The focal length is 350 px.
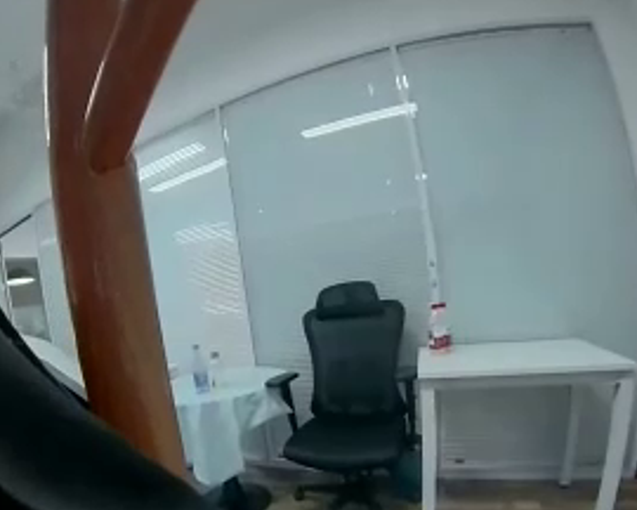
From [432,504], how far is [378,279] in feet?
3.81

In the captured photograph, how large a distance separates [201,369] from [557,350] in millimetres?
1630

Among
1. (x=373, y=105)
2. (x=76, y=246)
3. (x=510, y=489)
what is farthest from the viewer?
(x=373, y=105)

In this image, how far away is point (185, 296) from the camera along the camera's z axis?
7.655 ft

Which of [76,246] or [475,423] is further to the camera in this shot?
[475,423]

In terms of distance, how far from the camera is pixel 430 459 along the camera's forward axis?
4.160 feet

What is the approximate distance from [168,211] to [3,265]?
2463 mm

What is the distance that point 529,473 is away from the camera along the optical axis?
1625 mm

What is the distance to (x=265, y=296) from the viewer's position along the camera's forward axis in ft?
7.11

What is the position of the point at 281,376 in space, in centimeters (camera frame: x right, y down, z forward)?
(-16.2, 56.1, 159.9)

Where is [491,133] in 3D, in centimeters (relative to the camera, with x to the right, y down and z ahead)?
(89.1, -65.4, 188.8)

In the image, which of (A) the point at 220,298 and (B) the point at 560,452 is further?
(A) the point at 220,298

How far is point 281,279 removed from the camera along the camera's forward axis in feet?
7.05

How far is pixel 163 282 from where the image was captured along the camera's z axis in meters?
2.39

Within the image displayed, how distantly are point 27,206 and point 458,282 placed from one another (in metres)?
3.73

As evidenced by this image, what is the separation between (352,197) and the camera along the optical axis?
2062mm

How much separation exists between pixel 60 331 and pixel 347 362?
273.2 cm

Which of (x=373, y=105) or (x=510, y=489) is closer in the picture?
(x=510, y=489)

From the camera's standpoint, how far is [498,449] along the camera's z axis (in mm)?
1698

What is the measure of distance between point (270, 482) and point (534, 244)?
1984 mm

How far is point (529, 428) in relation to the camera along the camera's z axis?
1.67m

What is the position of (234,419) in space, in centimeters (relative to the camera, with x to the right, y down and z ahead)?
(-34.2, 67.9, 135.5)

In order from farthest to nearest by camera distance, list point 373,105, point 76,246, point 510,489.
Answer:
point 373,105
point 510,489
point 76,246
